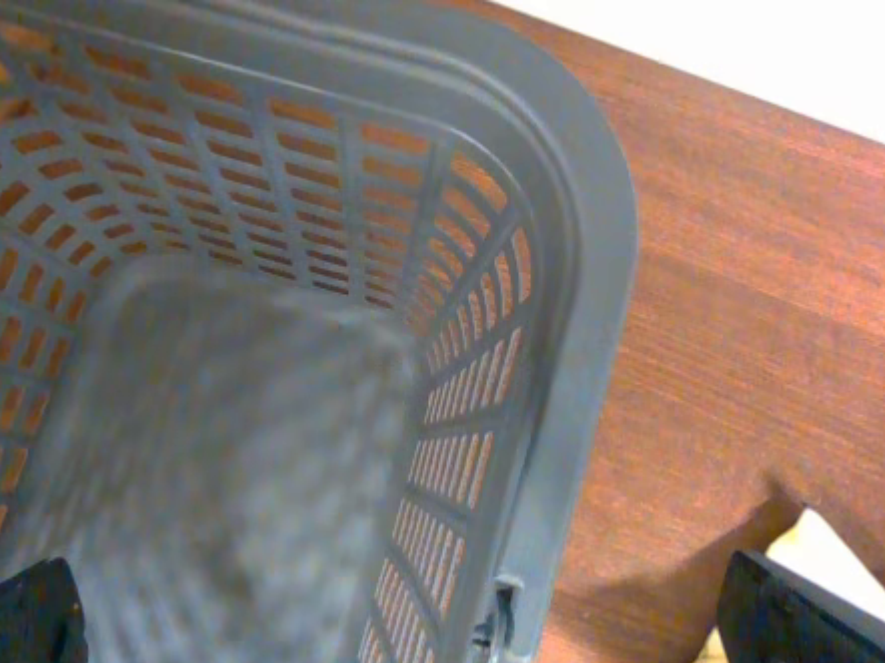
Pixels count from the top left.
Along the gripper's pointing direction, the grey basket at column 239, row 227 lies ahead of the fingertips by 287 mm.
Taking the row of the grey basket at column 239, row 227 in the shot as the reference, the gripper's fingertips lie below it.
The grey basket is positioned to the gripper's left.
